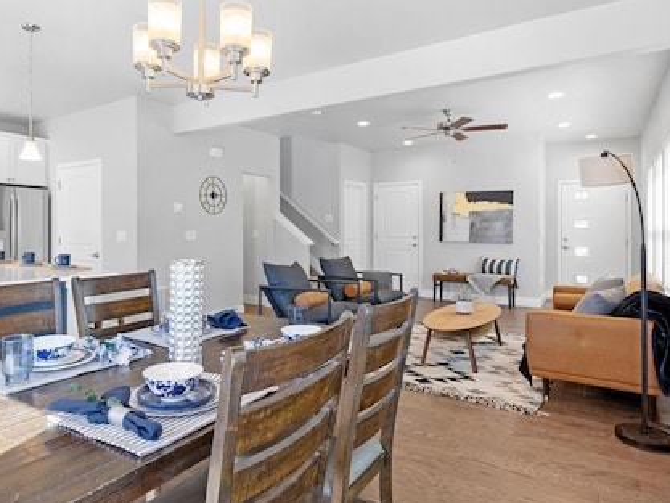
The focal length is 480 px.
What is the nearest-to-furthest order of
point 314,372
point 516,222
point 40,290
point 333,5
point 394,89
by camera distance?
point 314,372 < point 40,290 < point 333,5 < point 394,89 < point 516,222

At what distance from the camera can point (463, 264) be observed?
8439 millimetres

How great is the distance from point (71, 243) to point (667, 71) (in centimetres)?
643

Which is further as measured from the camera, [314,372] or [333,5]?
[333,5]

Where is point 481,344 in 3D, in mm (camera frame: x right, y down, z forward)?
(1470, 954, 5195)

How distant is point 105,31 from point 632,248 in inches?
306

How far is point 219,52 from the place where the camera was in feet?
7.35

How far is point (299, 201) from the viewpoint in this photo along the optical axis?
8.53 meters

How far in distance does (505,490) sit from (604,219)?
6773mm

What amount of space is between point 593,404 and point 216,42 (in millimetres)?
3810

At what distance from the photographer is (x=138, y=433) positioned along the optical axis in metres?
1.00

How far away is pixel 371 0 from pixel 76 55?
2.50 metres

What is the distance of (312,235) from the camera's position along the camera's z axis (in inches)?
329

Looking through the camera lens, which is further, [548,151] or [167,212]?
[548,151]

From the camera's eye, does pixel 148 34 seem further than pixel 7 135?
No

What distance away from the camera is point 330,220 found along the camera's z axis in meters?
8.22

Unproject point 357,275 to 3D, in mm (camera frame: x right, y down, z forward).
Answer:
(257, 305, 6278)

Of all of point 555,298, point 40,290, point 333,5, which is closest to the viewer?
point 40,290

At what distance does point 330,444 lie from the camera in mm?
1263

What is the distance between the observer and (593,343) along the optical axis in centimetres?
337

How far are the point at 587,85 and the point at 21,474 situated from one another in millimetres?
5653

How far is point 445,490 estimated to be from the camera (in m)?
2.37

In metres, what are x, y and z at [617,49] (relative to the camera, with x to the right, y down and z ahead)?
(1.79, -1.31, 3.29)
